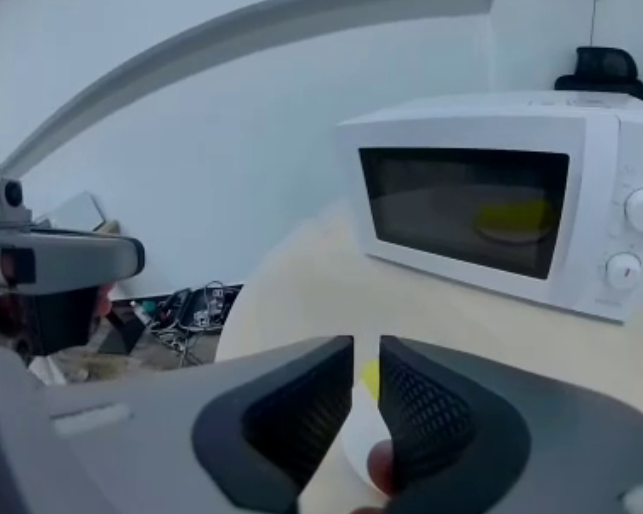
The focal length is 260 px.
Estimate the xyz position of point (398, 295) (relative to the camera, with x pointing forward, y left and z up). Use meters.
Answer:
(0.395, -0.120, -0.063)

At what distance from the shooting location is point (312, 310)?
42.6cm

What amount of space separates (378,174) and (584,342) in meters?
0.359

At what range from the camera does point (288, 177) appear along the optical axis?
127.8 cm

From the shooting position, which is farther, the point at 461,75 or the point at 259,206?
the point at 259,206

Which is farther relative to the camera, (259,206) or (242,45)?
(259,206)

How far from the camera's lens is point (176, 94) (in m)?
1.078

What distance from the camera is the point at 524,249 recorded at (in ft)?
0.829

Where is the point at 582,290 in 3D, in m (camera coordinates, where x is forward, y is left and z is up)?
(0.212, -0.300, -0.053)

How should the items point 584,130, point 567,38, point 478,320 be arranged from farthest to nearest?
point 567,38 > point 478,320 > point 584,130

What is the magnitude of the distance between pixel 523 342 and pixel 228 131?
136.4 cm

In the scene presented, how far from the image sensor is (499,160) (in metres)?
0.216

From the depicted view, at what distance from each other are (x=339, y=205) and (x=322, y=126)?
1.942ft

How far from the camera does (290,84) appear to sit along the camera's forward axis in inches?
39.78

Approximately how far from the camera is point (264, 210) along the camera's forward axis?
4.591 feet

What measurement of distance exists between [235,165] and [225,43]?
59.8 cm

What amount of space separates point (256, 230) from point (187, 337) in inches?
29.41

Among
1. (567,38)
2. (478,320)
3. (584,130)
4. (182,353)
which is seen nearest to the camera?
(584,130)

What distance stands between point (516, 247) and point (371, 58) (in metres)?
1.072

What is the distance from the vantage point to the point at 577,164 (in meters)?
0.156

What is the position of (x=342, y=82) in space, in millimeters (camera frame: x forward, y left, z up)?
(981, -73, 772)

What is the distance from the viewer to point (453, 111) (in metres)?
0.227

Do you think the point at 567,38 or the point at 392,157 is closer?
the point at 392,157
